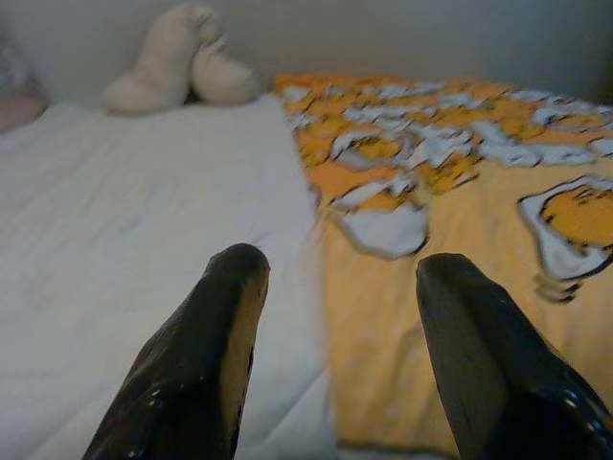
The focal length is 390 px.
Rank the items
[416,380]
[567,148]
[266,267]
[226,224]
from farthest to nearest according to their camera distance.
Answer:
[567,148] → [226,224] → [416,380] → [266,267]

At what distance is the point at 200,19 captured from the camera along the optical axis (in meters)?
1.115

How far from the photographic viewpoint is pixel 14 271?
46.1 centimetres

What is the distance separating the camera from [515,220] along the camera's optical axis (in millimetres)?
480

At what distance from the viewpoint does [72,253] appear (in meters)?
0.492

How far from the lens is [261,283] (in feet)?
0.318

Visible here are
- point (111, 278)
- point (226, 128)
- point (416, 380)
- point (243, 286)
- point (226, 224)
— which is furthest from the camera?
point (226, 128)

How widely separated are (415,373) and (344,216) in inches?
8.37

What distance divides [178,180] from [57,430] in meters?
0.452

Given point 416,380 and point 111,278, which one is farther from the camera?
point 111,278

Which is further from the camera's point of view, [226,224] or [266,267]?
[226,224]

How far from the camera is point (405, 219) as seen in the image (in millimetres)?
468

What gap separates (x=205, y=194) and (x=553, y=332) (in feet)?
1.660

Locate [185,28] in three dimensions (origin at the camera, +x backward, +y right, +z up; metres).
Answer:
(-1.111, -0.359, 0.581)

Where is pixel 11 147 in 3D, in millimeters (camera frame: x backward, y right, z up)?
(-893, -688, 193)

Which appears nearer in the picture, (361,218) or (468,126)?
(361,218)

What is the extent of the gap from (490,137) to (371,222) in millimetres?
454

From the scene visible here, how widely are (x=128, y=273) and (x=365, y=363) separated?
0.289 m

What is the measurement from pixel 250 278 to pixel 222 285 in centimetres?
1.0

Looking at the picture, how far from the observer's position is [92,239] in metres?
0.521

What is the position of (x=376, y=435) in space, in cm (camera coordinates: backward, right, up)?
(-32.2, 5.5, -16.9)

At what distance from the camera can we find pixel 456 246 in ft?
1.428

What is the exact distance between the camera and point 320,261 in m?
0.461
